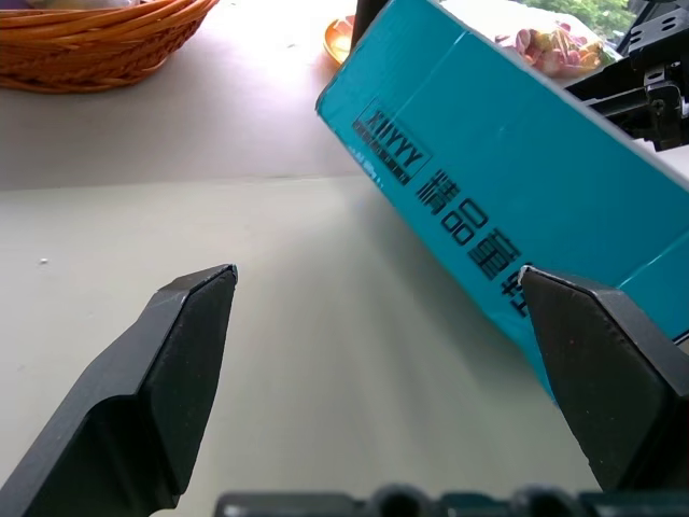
Query: What's the depth to the surface at [111, 374]? Roughly is fine. Reply in plain English.
Result: I'd say 61 millimeters.
Query: closest to cam between the surface at [576, 339] and the surface at [415, 364]? Reply in plain English.
Result: Closer: the surface at [576, 339]
Query: Are the camera and the surface at [377, 126] more than 100 millimeters apart?
Result: yes
